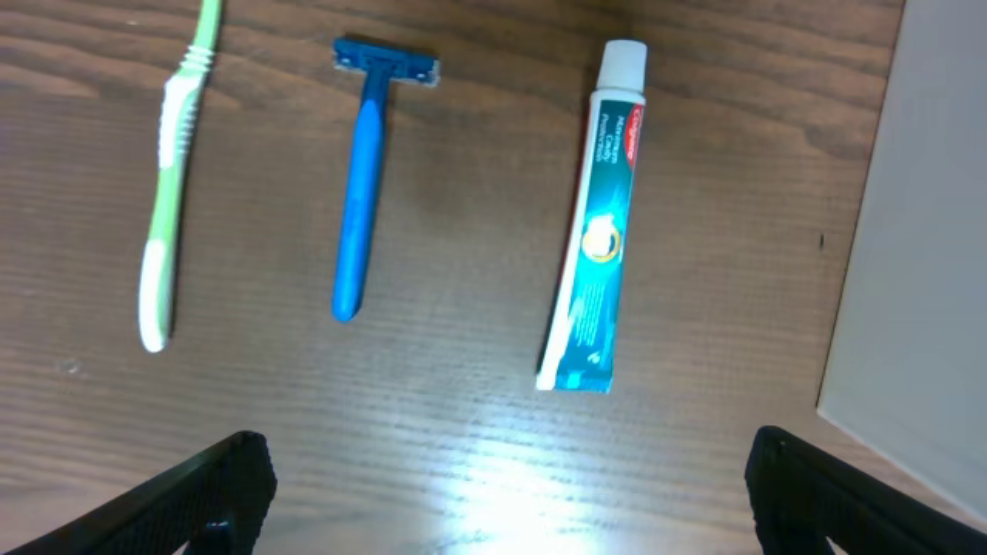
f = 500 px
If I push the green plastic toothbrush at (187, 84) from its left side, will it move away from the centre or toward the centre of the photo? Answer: Toward the centre
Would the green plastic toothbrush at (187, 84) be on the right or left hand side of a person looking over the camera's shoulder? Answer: Left
